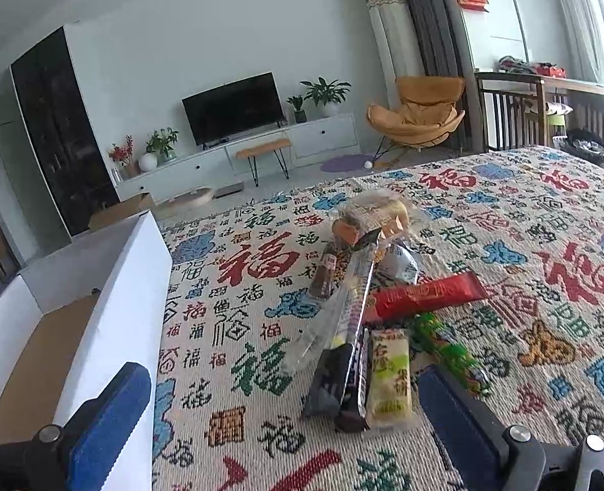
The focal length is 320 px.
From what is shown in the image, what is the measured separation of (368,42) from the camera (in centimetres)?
255.0

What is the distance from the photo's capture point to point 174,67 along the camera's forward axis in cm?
244.8

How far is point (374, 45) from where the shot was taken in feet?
8.410

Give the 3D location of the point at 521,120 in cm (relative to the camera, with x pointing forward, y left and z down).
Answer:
(172.5, -155.2, -91.4)

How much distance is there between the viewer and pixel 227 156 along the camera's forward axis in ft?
8.958

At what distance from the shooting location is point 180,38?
7.672 ft

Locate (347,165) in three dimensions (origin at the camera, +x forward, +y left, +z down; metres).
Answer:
(2.559, -0.375, -0.659)

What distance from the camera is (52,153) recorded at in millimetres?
2418

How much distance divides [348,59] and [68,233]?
134.33 inches

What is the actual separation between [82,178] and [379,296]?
3.344 metres

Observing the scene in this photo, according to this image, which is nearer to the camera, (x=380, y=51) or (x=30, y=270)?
(x=30, y=270)

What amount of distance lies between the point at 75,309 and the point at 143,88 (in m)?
2.817

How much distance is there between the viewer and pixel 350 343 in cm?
23.9

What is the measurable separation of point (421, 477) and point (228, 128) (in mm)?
2993

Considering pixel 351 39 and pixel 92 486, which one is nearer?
pixel 92 486

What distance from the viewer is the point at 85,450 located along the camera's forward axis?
0.053 metres

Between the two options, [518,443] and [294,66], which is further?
[294,66]

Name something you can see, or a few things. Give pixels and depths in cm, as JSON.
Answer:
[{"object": "white open box", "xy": [114, 332], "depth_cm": 23.4}, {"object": "green pack", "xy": [451, 350], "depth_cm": 21.8}, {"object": "pale wafer pack", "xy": [389, 381], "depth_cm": 21.5}, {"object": "bread pack", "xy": [374, 216], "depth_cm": 39.5}, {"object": "patterned tablecloth", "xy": [536, 280], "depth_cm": 28.1}, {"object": "red bar", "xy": [423, 298], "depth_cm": 27.3}]
